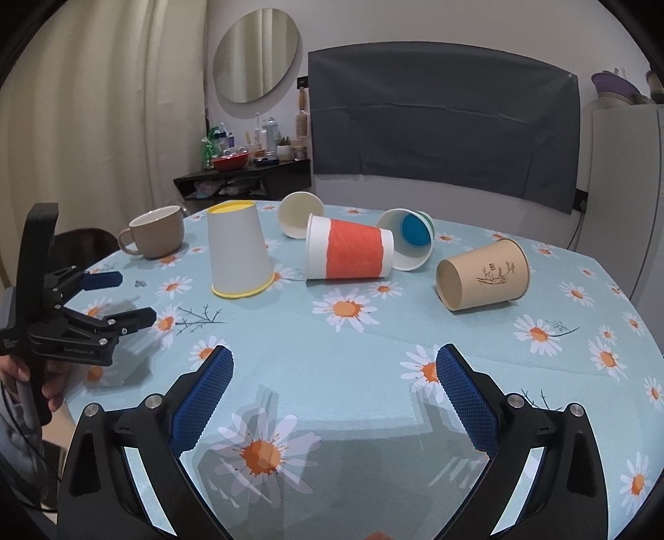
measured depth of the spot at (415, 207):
38.7 inches
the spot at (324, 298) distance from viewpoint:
10.3 inches
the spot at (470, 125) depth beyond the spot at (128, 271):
15.7 inches
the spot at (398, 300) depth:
10.0 inches
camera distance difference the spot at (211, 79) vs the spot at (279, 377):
34.8 inches
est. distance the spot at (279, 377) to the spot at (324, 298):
4.1 inches
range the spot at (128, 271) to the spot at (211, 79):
56.1 inches
